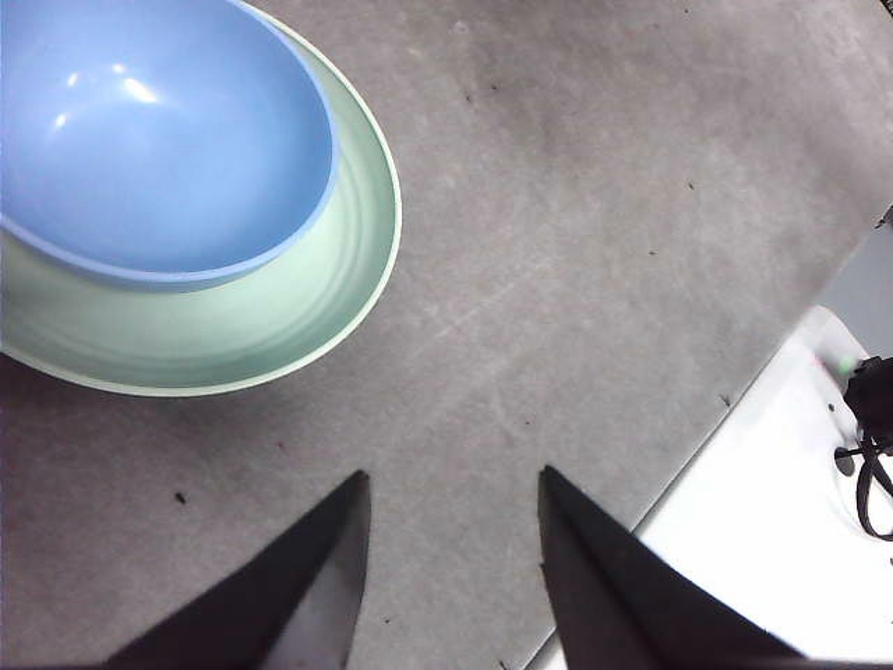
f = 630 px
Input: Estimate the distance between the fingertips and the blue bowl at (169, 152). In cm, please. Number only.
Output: 24.1
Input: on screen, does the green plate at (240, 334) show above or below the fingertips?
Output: above
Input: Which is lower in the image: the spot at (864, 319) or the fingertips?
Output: the fingertips
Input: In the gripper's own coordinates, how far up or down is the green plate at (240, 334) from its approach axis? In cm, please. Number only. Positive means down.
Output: 2.5
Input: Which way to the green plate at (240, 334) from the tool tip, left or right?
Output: left
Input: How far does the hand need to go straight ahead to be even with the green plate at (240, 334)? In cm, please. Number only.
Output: 15.5
